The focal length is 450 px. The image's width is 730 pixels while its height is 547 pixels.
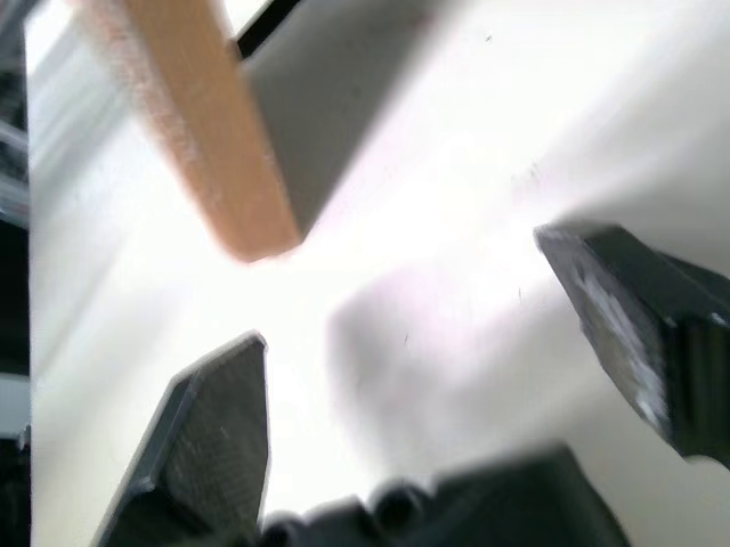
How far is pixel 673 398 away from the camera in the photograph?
65mm

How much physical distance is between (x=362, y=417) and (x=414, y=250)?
0.162ft

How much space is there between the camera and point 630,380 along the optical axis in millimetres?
74

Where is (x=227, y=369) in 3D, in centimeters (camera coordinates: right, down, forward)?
(-2.6, 1.9, 8.8)

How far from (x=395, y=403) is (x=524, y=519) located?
73mm

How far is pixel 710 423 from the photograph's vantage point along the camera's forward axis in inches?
2.52

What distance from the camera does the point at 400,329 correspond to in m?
0.125

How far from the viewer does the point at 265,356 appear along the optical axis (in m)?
0.107

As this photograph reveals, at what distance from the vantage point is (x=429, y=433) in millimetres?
112

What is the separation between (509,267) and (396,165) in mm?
51

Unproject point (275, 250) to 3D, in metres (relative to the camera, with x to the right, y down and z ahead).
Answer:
(-0.028, -0.008, 0.153)

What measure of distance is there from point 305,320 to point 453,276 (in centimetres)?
4.8

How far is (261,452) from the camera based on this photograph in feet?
0.299

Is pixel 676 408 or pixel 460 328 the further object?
pixel 460 328

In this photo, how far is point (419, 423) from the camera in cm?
11.4

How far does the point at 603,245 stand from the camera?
0.076 meters

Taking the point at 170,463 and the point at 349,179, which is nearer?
the point at 170,463

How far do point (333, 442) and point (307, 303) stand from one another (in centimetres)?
4.3

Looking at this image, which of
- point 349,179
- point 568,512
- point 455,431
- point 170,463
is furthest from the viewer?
point 349,179

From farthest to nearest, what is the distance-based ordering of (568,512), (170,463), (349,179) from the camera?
(349,179)
(170,463)
(568,512)

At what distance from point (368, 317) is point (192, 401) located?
6.5cm

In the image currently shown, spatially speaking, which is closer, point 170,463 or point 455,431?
point 170,463

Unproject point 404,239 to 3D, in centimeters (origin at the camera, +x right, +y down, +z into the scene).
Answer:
(1.4, -1.0, 13.5)
